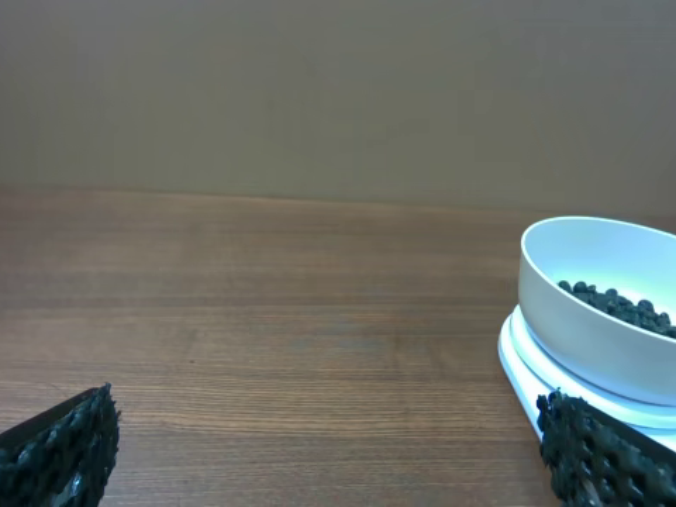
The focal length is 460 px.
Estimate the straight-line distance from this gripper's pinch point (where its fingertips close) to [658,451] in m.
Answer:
0.056

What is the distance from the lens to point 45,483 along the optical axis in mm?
74

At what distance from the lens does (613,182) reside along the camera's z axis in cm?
64.0

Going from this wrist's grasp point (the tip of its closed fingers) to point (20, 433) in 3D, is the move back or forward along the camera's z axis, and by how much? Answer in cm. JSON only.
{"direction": "back", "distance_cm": 2.4}

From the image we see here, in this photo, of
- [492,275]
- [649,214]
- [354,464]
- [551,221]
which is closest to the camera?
[354,464]

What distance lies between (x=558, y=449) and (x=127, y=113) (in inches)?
23.54

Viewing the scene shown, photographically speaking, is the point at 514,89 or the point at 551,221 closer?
the point at 551,221

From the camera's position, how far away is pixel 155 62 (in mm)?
537

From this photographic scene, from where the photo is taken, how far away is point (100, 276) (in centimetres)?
42.8

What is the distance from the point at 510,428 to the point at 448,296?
157mm

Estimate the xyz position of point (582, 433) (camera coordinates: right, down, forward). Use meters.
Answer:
(0.046, 0.034, 0.086)

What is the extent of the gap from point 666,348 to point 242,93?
497 mm

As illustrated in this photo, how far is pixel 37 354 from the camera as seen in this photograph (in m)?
0.336

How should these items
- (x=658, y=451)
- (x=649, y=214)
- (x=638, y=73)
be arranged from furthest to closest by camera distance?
(x=649, y=214) > (x=638, y=73) > (x=658, y=451)

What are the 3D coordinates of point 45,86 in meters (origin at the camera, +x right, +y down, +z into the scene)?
(-0.348, -0.199, 0.542)

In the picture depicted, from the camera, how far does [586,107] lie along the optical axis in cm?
58.6

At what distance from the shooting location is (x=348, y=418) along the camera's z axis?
308mm

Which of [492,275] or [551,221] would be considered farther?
[492,275]

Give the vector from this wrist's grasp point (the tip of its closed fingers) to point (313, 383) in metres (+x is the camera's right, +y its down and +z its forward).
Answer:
(-0.018, 0.061, 0.237)

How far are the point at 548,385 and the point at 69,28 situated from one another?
60.1cm

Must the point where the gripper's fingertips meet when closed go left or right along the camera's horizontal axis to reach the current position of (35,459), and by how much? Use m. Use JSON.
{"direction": "left", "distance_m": 0.047}

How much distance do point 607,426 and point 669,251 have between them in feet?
1.166

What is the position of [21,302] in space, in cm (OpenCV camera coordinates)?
(-26.8, 4.1, 38.6)

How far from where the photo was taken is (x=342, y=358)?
358 mm

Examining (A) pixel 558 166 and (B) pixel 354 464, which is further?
(A) pixel 558 166

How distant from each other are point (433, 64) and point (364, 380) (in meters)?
0.400

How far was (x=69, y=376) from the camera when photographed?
32.0 centimetres
